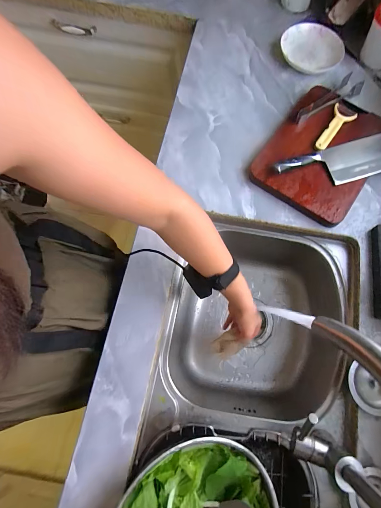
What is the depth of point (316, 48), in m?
0.695
